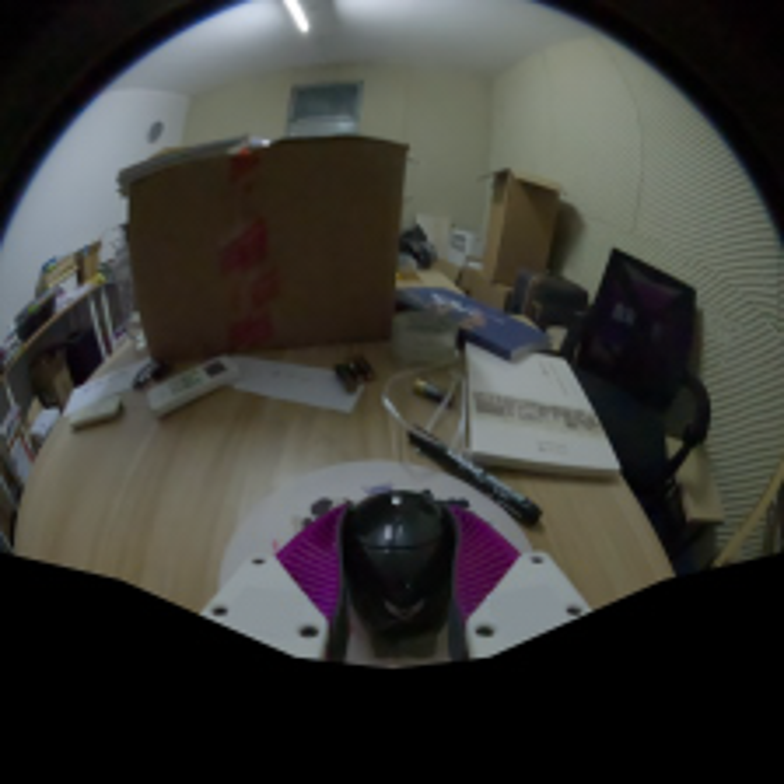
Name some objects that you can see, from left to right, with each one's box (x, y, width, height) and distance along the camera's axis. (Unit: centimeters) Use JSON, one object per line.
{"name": "large brown cardboard box", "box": [130, 136, 276, 224], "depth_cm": 35.3}
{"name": "small black object", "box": [133, 360, 35, 28], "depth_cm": 35.4}
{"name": "white remote control", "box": [147, 357, 91, 59], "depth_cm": 35.1}
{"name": "white paper sheet", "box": [234, 357, 130, 56], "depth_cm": 36.7}
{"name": "small black object", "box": [336, 364, 21, 28], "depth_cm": 37.7}
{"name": "small black object", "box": [350, 357, 24, 25], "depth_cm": 39.3}
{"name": "white cable", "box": [382, 360, 84, 84], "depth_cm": 31.8}
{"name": "clear plastic container", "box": [392, 312, 66, 52], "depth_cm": 40.5}
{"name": "blue book", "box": [396, 287, 154, 73], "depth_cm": 45.5}
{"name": "white paperback book", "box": [466, 343, 154, 133], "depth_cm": 32.4}
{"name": "large brown cardboard box", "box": [483, 168, 77, 119], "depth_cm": 160.2}

